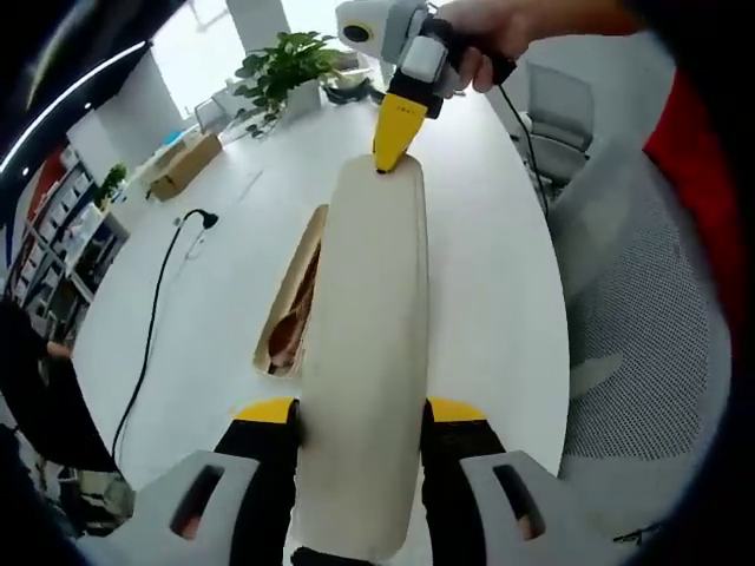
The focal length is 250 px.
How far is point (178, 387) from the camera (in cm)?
24.4
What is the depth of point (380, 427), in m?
0.088
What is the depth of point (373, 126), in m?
0.544
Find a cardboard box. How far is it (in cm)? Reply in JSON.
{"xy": [186, 165], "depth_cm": 62.4}
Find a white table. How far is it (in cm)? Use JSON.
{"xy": [484, 305], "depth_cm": 24.0}
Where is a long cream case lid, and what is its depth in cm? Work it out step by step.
Pixel: (365, 353)
Opposite edges: (299, 354), (427, 361)
Size in pixels = √((427 − 299)² + (361 − 354)²) = 128 px
Real size ≈ 5.5 cm
Depth = focal length × real size ÷ size in pixels = 250 × 5.5 ÷ 128 = 10.7 cm
